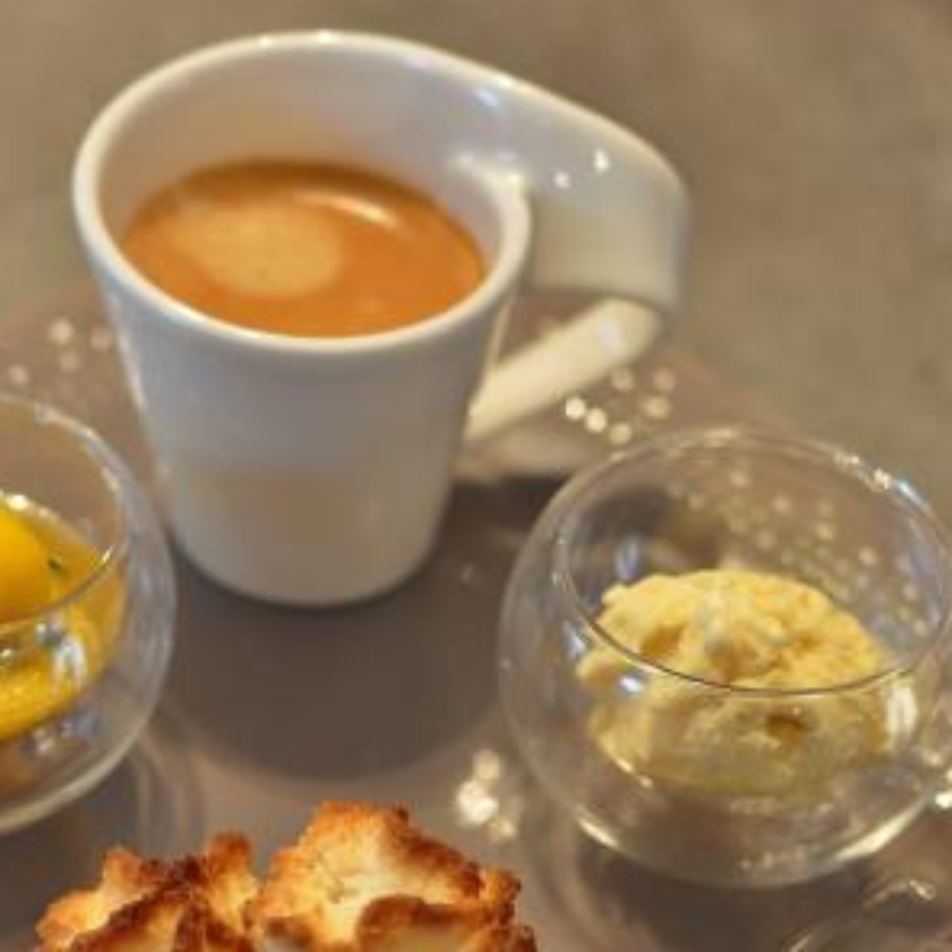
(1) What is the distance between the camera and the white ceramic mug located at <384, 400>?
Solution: 51.1 cm.
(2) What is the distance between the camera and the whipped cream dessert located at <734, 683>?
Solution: 48.7 cm.
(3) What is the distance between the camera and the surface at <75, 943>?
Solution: 46.2 cm.
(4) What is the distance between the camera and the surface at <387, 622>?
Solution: 53.9 cm.
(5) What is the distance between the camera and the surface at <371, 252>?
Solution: 54.0 cm.
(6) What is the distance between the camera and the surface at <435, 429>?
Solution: 52.5 cm.
